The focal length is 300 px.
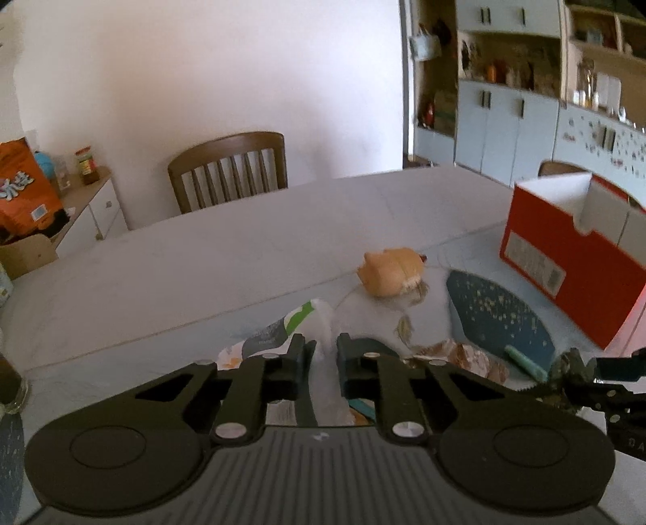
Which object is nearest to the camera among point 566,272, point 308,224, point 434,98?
point 566,272

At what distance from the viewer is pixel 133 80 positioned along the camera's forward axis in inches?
30.37

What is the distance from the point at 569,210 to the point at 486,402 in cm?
52.6

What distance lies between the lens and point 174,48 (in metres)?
0.766

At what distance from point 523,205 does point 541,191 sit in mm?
75

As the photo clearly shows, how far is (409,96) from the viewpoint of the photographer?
2648 millimetres

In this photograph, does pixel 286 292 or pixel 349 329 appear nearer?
pixel 349 329

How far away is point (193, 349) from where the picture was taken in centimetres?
28.0

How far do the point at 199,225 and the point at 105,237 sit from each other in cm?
55.7

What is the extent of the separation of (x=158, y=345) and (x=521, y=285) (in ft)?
1.416

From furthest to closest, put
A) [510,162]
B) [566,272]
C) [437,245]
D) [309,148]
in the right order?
1. [510,162]
2. [309,148]
3. [437,245]
4. [566,272]

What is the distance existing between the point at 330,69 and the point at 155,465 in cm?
129.9

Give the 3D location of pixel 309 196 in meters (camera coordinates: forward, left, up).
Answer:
(0.554, 0.018, 0.136)

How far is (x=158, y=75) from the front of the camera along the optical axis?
801 mm

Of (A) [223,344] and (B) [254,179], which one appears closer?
(A) [223,344]

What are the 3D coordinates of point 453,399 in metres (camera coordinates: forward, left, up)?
(0.067, -0.035, -0.034)

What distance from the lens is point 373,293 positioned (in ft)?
1.028

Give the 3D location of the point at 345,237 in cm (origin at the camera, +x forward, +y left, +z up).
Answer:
(43.0, -3.7, 4.5)

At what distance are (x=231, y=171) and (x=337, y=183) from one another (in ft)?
2.139

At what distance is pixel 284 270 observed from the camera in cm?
37.6

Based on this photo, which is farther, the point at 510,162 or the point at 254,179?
the point at 510,162

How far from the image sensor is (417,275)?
312 mm

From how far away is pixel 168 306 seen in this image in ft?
1.099
